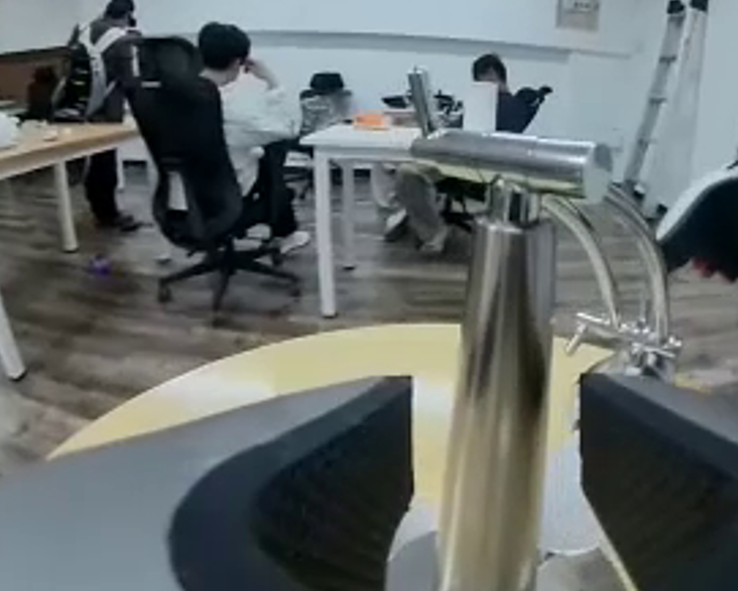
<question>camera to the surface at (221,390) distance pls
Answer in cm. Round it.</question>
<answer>42</answer>
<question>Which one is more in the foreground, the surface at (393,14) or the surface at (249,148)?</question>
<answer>surface at (249,148)</answer>
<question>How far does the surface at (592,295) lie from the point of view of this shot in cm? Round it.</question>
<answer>188</answer>
